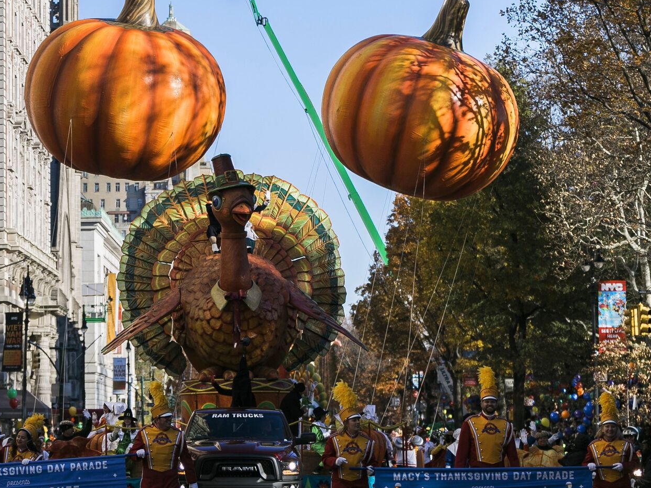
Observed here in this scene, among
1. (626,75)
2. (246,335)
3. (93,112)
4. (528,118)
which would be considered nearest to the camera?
(93,112)

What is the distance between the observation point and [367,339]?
7309 centimetres

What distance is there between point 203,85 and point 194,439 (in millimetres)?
5676

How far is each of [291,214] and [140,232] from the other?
2779 millimetres

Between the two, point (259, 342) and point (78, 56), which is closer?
point (78, 56)

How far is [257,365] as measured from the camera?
83.5ft

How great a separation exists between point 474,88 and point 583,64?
1222 cm

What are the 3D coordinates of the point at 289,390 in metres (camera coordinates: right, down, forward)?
(-0.58, 2.38, 25.33)

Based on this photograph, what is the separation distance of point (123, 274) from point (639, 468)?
42.6ft

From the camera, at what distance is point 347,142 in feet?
60.4

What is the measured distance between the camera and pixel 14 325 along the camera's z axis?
6218 centimetres

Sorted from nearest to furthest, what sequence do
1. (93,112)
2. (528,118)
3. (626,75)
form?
1. (93,112)
2. (626,75)
3. (528,118)

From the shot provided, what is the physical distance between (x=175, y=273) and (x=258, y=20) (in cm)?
467

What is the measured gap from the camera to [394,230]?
228 feet

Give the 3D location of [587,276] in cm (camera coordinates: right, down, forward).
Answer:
(903, 112, 5402)

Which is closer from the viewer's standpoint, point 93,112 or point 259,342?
point 93,112

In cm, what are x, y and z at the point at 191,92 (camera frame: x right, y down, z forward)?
(-153, -174, 1787)

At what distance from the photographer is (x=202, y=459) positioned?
20687mm

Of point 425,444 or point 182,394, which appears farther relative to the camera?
point 425,444

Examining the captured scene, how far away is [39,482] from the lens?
1547 centimetres

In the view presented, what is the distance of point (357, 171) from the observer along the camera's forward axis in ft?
61.6

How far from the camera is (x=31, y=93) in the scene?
18.5m

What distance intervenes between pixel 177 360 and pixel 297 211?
12.0 ft
